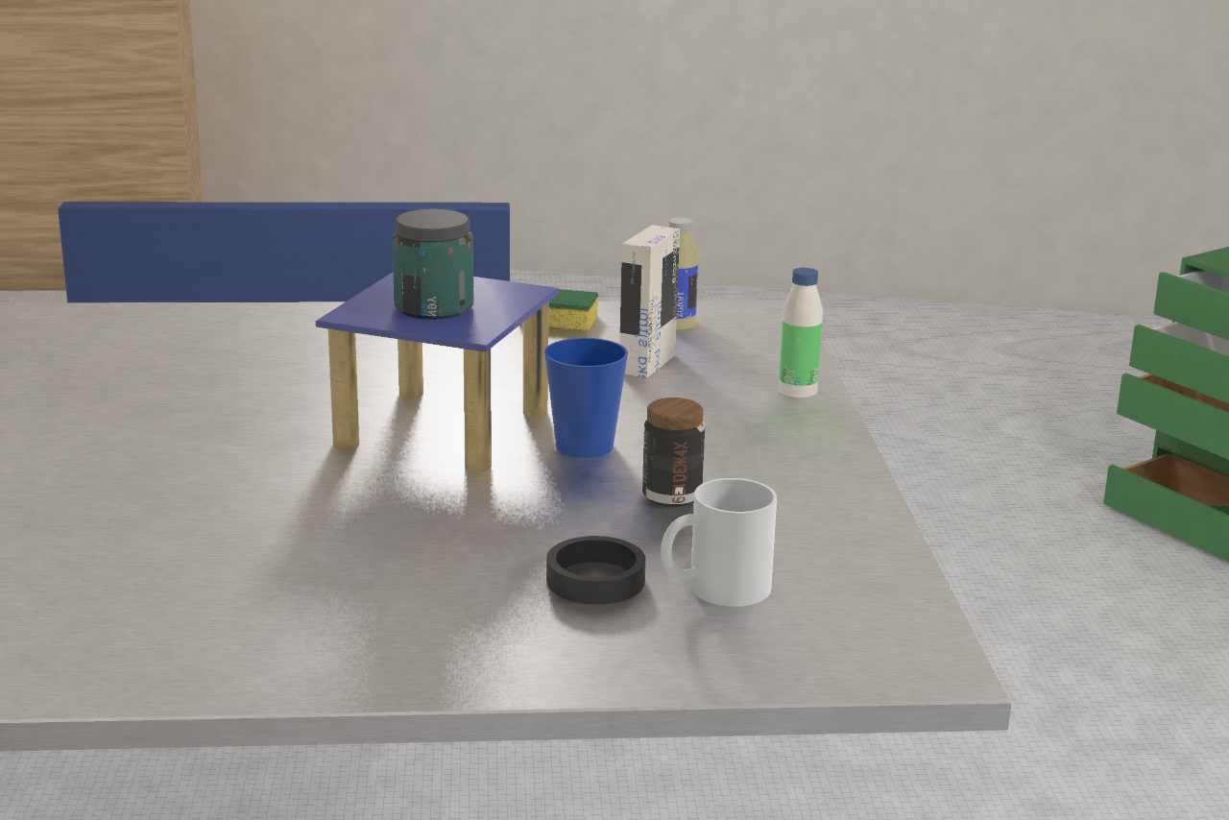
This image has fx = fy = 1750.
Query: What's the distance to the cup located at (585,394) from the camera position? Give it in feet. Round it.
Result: 6 feet.
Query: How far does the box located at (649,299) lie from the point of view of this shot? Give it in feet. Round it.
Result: 7 feet.
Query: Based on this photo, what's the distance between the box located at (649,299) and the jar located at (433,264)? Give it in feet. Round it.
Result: 1 foot.
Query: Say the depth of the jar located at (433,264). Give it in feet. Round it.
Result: 6 feet.
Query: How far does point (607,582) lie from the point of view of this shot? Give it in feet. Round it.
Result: 5 feet.
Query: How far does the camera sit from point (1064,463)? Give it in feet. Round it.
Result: 11 feet.
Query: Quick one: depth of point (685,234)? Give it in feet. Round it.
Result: 7 feet.
